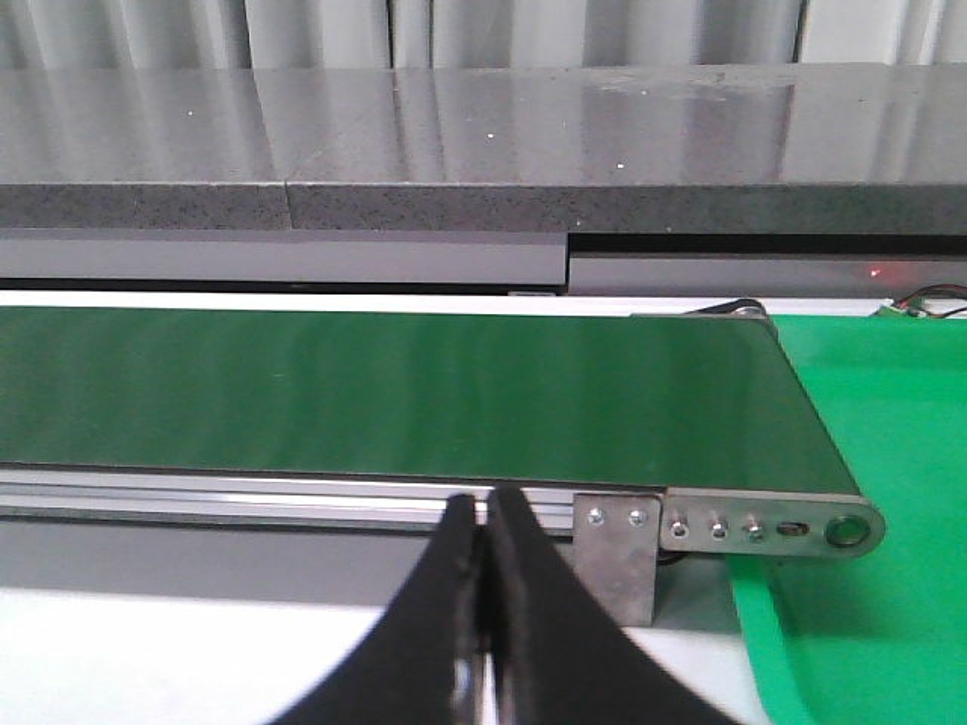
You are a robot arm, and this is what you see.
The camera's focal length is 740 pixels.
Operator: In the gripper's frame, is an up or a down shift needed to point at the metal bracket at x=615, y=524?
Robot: Move down.
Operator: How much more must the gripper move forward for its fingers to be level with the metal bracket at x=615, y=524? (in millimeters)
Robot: About 140 millimeters along the axis.
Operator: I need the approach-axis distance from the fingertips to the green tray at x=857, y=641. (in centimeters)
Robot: Something like 13.2 centimeters.
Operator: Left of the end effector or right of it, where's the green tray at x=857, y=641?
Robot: Easy: right.
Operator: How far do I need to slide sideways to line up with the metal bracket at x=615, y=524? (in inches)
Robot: Best guess: 1.9 inches right.
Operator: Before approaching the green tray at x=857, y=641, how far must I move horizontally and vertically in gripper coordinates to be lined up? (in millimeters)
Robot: Shift 145 millimeters right and 139 millimeters down.
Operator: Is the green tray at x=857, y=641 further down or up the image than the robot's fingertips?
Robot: In the image, the green tray at x=857, y=641 appears further down.
